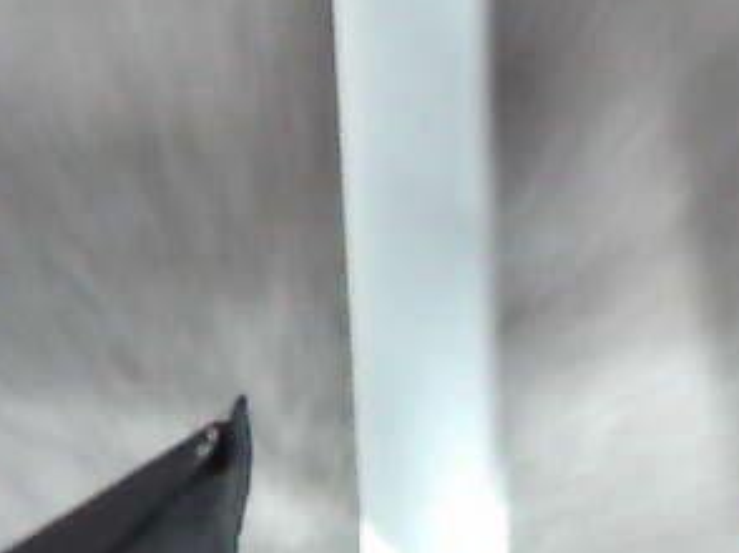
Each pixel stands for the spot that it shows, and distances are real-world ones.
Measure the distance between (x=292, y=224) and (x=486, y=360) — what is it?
0.033 m

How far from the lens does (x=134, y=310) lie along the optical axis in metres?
0.163

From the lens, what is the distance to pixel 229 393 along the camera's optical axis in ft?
0.535

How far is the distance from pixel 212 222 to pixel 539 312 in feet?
0.155

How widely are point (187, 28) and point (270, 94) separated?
0.014m

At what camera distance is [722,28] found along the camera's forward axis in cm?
15.9

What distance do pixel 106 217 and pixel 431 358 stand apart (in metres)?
0.049

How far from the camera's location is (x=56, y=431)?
0.164 metres

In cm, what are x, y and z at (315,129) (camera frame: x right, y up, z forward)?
(-0.8, 2.1, 16.0)

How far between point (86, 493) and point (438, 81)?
74 mm

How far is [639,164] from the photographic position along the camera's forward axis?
16.0 cm

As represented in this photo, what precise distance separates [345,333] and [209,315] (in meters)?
0.019

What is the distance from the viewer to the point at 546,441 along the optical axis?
16.2 cm

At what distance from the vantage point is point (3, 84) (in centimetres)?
16.1

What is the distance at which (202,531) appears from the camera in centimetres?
11.6

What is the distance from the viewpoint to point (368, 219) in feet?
0.505

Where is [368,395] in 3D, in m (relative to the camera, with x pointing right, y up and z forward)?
(0.000, -0.016, 0.158)

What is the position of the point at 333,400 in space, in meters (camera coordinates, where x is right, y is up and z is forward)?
(-0.005, -0.017, 0.163)
